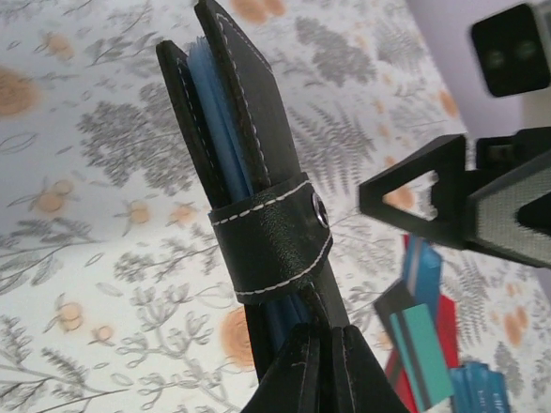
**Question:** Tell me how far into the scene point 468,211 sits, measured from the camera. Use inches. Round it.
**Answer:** 5 in

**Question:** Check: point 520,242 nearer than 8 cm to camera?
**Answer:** no

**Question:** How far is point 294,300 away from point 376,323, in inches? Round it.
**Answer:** 11 in

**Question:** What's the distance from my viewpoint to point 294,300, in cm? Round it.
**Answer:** 9 cm

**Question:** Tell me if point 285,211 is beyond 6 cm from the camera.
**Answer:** yes

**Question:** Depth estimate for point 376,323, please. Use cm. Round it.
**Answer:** 35 cm

